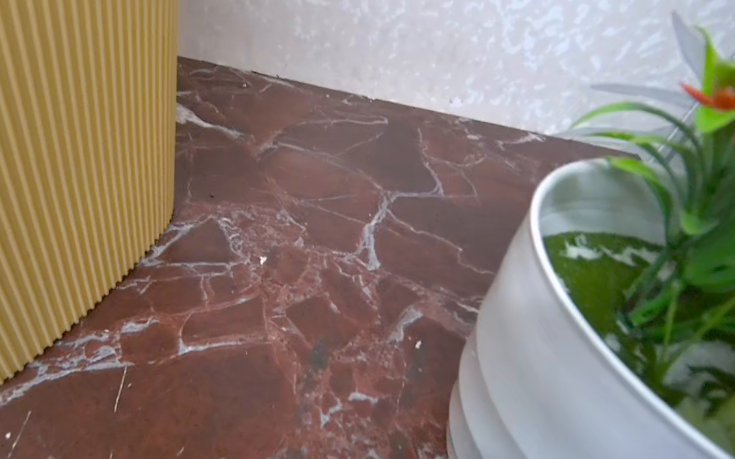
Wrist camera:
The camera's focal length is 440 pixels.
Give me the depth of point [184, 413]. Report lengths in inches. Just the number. 7.2
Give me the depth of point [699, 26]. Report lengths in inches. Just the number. 17.9
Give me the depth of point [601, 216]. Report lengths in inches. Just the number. 7.9
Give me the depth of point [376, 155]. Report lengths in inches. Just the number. 15.1
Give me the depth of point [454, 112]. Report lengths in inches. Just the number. 19.5
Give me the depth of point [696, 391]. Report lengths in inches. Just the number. 6.1
